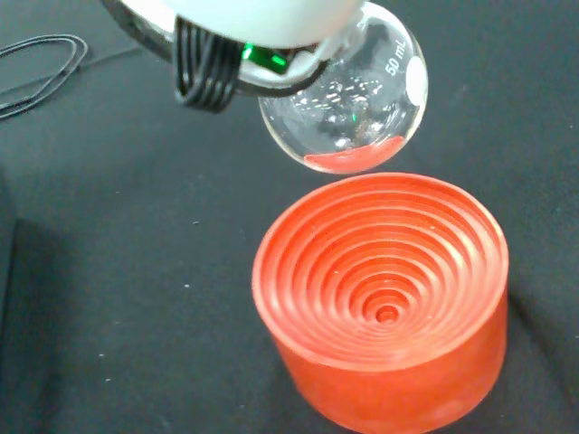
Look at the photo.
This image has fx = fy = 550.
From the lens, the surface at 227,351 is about 25.5 cm away.
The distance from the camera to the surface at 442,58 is 38.7 cm.
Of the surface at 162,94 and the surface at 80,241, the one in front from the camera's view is the surface at 80,241.
